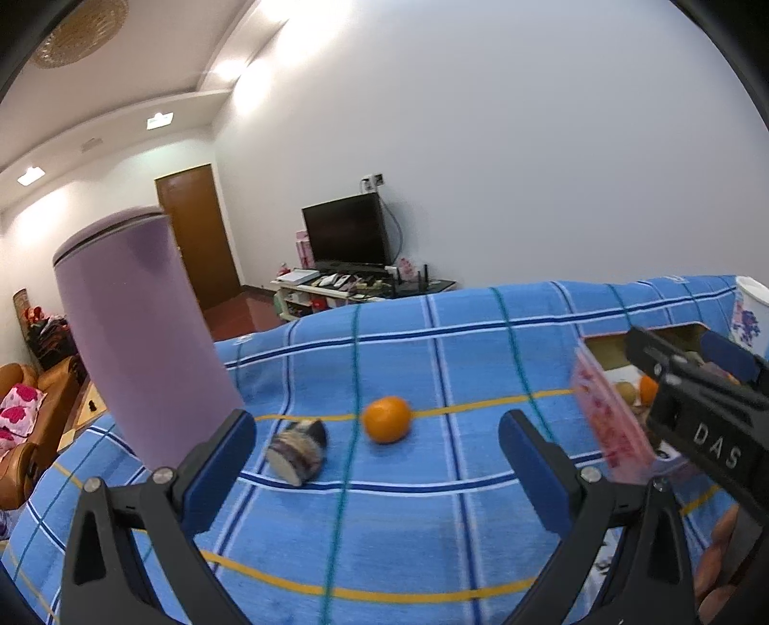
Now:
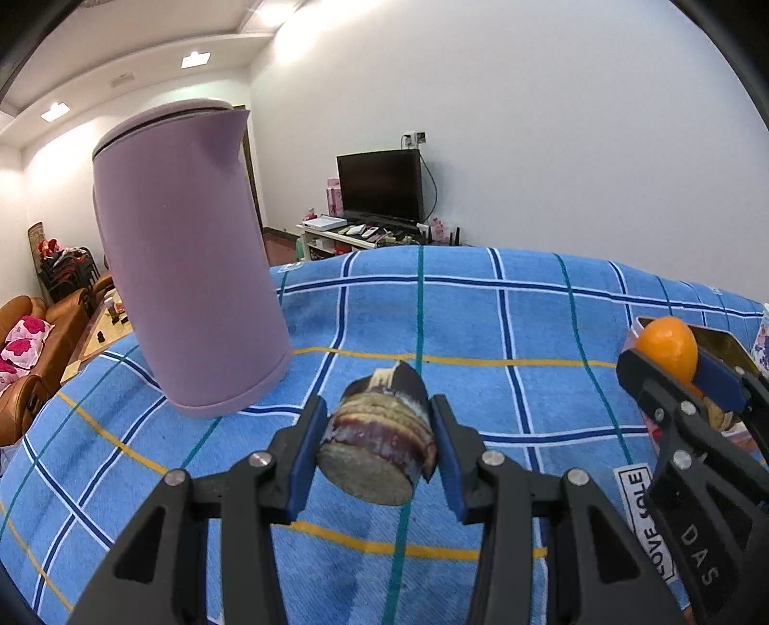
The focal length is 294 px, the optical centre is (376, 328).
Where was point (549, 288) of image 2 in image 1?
[484, 327]
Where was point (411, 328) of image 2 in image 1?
[349, 389]
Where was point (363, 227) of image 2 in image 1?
[335, 276]
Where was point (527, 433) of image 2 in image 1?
[457, 480]
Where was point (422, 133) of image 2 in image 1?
[379, 175]
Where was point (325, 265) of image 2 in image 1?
[271, 336]
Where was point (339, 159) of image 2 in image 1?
[304, 211]
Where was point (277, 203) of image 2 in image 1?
[251, 260]
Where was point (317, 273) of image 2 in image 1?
[265, 344]
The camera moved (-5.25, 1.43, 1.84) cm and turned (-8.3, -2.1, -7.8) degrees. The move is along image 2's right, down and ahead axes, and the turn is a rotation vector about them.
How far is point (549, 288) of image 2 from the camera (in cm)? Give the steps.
In image 1: (484, 327)
Lens distortion: too large to triangulate
Depth ≈ 25.8 cm
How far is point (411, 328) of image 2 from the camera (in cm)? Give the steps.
In image 1: (349, 389)
Lens distortion: small
Without the rotation = (349, 389) rotated by (8.3, 2.1, 7.8) degrees = (355, 342)
Disparity in x = 355 − 411 = -56 px
Pixels from centre = 355 − 376 = -21 px
Depth = (focal length × move right − pixels from centre × move ahead) / disparity = (294 × (-5.25) − (-21) × 1.84) / (-56) = (-1543.5 − (-38.64)) / (-56) = -1504.86 / (-56) = 26.9 cm
